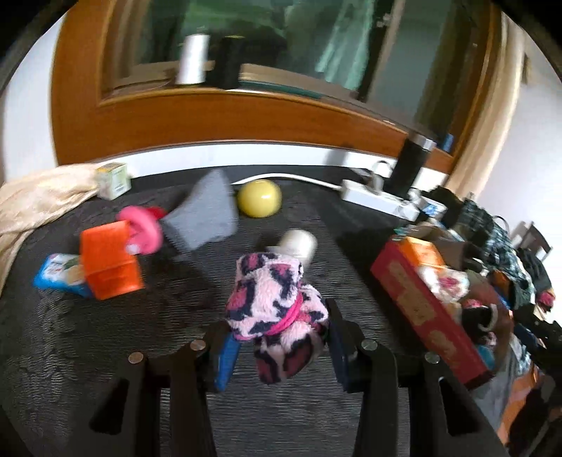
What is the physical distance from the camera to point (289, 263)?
9.3 centimetres

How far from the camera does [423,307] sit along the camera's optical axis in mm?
211

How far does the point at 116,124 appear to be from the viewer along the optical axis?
24.5 centimetres

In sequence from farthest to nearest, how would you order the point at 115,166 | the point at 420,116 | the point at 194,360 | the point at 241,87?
the point at 420,116
the point at 241,87
the point at 115,166
the point at 194,360

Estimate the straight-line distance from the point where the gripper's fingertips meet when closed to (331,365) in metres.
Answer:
0.099

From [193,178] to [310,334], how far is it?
363 mm

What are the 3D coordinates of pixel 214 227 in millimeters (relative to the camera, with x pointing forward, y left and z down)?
(233, 78, -22)

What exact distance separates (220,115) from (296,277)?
382mm

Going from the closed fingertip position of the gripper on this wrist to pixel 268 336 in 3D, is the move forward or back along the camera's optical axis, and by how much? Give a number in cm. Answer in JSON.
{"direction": "back", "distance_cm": 3.8}

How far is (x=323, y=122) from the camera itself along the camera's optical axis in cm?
45.3

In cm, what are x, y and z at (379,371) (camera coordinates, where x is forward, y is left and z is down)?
(6.1, -3.3, 4.3)

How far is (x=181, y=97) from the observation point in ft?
0.917

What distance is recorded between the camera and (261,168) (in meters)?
0.448

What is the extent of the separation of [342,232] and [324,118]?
0.303m

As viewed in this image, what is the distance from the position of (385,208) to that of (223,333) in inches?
17.16

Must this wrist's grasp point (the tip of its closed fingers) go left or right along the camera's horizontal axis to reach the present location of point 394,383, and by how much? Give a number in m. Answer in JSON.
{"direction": "right", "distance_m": 0.036}

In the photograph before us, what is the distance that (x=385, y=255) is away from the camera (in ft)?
0.853

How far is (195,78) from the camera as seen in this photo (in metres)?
0.278

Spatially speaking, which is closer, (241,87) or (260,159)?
(241,87)

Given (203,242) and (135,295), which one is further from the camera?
(203,242)

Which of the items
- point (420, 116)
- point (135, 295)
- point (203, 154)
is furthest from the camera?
point (420, 116)

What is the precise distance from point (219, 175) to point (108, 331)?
0.208 metres

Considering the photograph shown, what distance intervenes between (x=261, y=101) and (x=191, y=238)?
31.9cm

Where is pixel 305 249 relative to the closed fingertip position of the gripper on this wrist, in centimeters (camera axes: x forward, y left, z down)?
(10.9, -2.4, -3.2)

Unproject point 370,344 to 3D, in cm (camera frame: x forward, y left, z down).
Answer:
(7.7, -3.5, 3.9)

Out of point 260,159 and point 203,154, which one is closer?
point 203,154

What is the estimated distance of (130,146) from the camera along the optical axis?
0.952 ft
